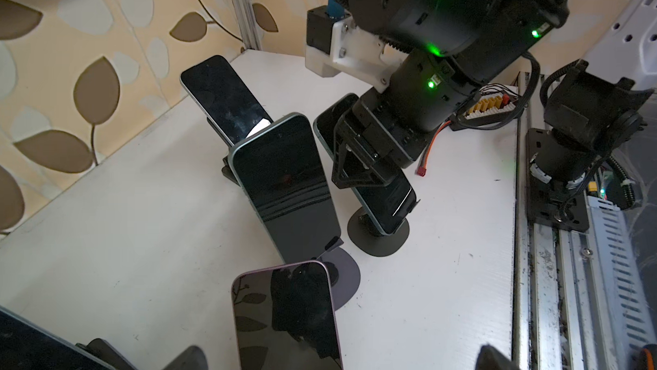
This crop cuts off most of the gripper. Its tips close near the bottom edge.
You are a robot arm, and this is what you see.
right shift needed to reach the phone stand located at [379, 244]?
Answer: yes
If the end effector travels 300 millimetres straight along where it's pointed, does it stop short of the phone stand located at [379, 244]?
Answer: no
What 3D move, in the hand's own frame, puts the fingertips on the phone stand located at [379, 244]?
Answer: right by 50 millimetres, then down by 119 millimetres, then forward by 238 millimetres
